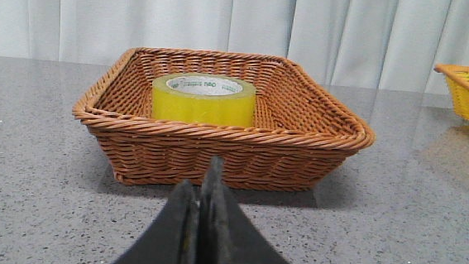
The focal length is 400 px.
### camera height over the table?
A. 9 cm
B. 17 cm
B.

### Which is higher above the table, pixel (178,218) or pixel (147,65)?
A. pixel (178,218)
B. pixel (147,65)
A.

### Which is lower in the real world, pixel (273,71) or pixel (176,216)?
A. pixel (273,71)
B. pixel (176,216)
A.

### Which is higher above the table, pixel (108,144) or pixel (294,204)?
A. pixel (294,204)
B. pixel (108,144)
B.

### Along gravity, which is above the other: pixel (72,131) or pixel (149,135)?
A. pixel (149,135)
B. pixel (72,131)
A.

